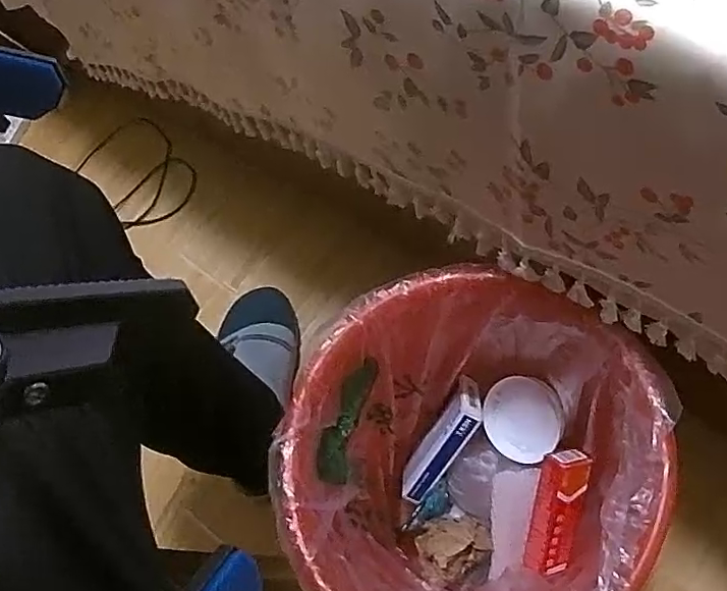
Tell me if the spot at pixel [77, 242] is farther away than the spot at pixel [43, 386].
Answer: Yes
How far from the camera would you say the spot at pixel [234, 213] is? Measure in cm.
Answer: 95 centimeters
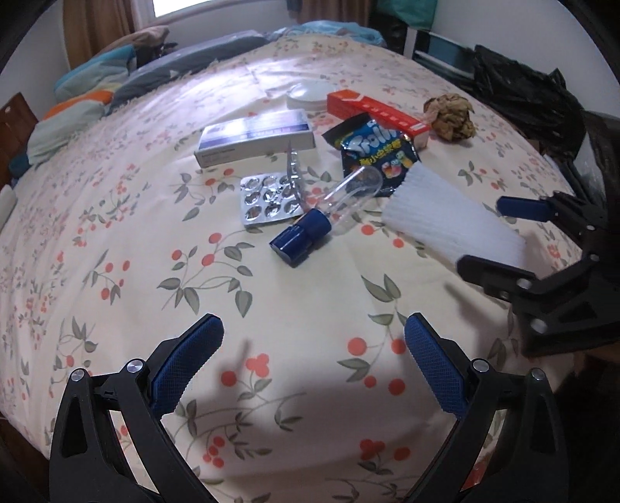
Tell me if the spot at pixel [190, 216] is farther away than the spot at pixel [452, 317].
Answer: Yes
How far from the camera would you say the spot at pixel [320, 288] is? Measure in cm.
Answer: 16 centimeters
